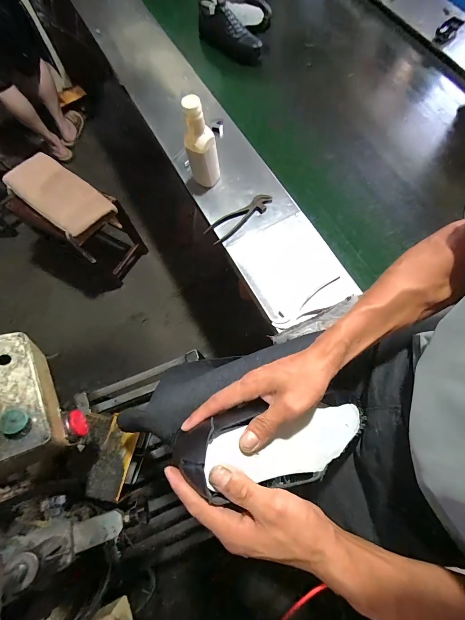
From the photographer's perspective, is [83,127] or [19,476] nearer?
[19,476]

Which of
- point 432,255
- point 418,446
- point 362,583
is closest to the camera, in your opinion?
point 362,583

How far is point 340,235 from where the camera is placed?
723 millimetres

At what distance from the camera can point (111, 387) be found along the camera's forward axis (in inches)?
43.20

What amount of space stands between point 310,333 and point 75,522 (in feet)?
1.746

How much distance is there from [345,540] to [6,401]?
0.589 m

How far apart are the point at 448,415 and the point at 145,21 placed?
148.0 centimetres

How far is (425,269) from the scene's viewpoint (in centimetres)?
32.2

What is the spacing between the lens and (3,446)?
0.505 metres

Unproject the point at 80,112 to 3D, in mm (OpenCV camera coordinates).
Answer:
(-962, -1269, 1962)

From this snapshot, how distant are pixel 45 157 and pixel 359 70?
4.034 ft

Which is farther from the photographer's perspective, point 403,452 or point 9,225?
point 9,225

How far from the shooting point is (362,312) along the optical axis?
1.043 feet

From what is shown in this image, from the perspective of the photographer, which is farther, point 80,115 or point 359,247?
point 80,115

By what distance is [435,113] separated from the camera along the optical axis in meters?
0.906

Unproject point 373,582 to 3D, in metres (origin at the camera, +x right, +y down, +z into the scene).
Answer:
(0.127, 0.245, 0.242)

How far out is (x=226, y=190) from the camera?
0.771 m

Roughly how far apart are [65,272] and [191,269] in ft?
2.192

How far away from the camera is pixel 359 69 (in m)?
1.013

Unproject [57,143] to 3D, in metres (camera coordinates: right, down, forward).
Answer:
(-0.987, -0.946, 1.746)

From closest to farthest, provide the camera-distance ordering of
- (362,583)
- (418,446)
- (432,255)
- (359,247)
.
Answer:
(362,583)
(418,446)
(432,255)
(359,247)

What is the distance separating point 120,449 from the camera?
35.21 inches

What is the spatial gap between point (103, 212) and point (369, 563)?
4.068 ft
